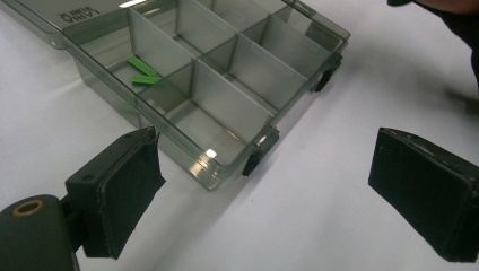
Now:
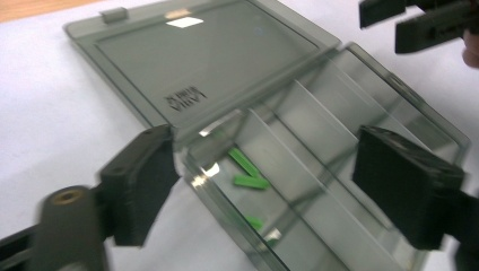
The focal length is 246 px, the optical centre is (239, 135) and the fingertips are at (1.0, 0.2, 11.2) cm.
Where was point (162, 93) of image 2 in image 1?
[56, 11]
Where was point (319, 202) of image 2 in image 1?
[199, 77]
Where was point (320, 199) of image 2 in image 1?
[198, 73]
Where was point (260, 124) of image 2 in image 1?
[140, 19]
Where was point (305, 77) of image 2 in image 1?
out of view
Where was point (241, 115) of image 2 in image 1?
[124, 14]
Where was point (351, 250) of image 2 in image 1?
[237, 117]
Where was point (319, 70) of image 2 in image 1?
out of view
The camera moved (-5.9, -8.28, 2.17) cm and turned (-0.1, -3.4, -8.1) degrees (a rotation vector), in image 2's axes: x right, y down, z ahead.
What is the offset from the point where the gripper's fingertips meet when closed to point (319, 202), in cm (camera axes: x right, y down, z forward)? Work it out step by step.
In image 1: (199, 77)
Lens distortion: small
Without the rotation = (199, 77) rotated by (0.1, 3.4, 8.1) degrees = (222, 73)
Parallax in y = 73 − 202 = -129 px
Pixels from centre = 73 − 135 = -62 px
Depth = (focal length × move down − pixels from centre × move ahead) / parallax = (246 × (-8.28) − (-62) × 2.17) / (-129) = (-2036.88 − (-134.54)) / (-129) = -1902.34 / (-129) = 14.7 cm
Right of the camera = (x − centre x) × depth / focal length = (319 − 239) × 14.7 / 246 = 4.8 cm
Down from the camera = (y − centre y) × depth / focal length = (202 − 135) × 14.7 / 246 = 4.0 cm
From the fingertips = (right, down, depth) − fingertips = (4.8, 4.0, 14.7) − (1.0, 0.2, 11.2) = (3.8, 3.8, 3.5) cm
Would the fingertips close on that exact spot? no
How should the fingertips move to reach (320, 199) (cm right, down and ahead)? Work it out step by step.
In image 1: (198, 73)
Lens distortion: small
Without the rotation = (198, 73) rotated by (0.1, 3.4, 8.1) degrees = (222, 69)
Parallax in y = 69 − 199 = -130 px
Pixels from centre = 69 − 135 = -66 px
Depth = (focal length × move down − pixels from centre × move ahead) / parallax = (246 × (-8.28) − (-66) × 2.17) / (-130) = (-2036.88 − (-143.22)) / (-130) = -1893.66 / (-130) = 14.6 cm
Right of the camera = (x − centre x) × depth / focal length = (320 − 239) × 14.6 / 246 = 4.8 cm
Down from the camera = (y − centre y) × depth / focal length = (199 − 135) × 14.6 / 246 = 3.8 cm
From the fingertips = (right, down, depth) − fingertips = (4.8, 3.8, 14.6) − (1.0, 0.2, 11.2) = (3.8, 3.6, 3.4) cm
Would the fingertips close on that exact spot? no
